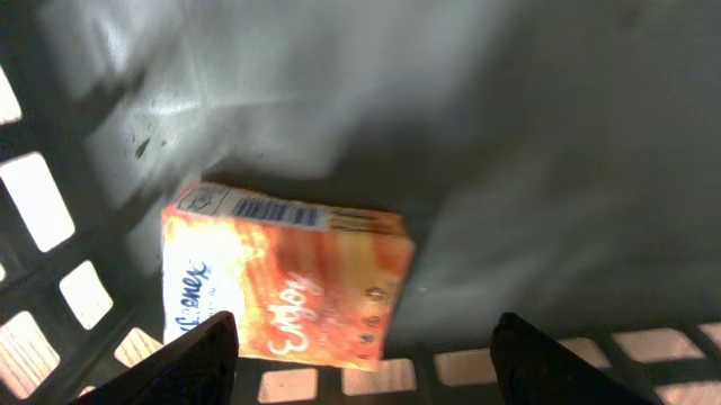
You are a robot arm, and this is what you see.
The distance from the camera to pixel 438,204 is 13 centimeters.
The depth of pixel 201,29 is 11 centimeters.
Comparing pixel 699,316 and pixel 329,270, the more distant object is pixel 699,316.
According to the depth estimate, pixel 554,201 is 14 centimeters from the camera.
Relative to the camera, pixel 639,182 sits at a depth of 13 centimeters.
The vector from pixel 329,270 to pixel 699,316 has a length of 15 centimeters.
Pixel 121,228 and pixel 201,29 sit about 7 centimeters from each other.
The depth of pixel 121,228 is 13 centimeters.
